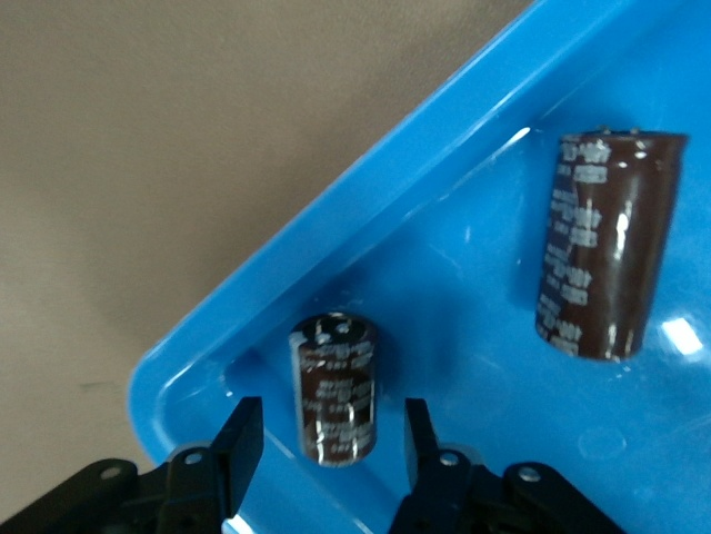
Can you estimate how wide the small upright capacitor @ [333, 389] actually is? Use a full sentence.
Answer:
The true width of the small upright capacitor @ [333, 389] is 0.026 meters.
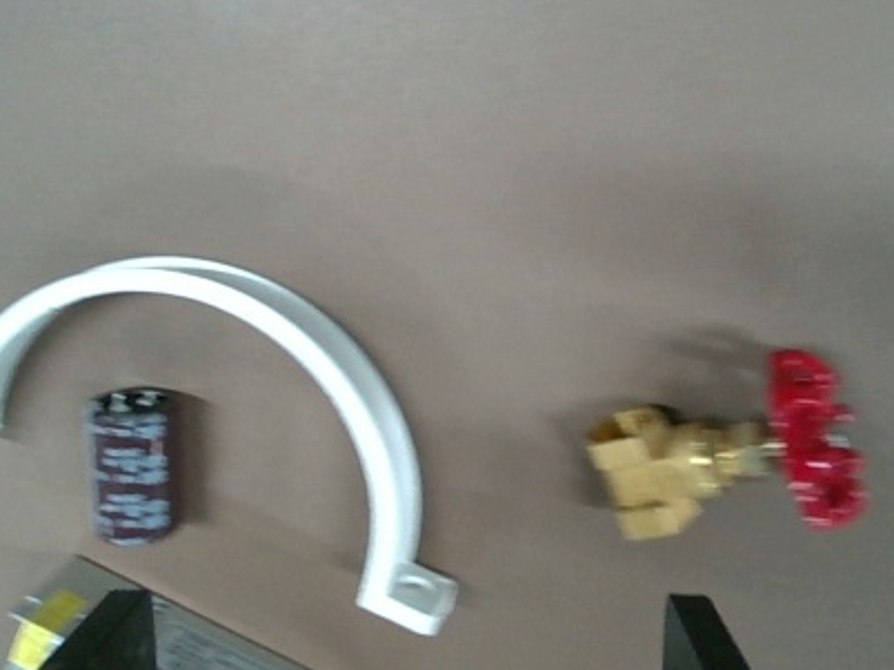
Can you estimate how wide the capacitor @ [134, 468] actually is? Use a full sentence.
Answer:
The true width of the capacitor @ [134, 468] is 0.027 meters.
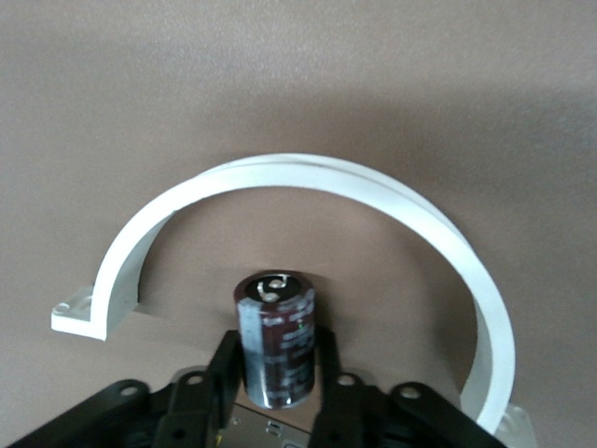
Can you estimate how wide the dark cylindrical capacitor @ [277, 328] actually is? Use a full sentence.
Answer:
The true width of the dark cylindrical capacitor @ [277, 328] is 0.028 meters.
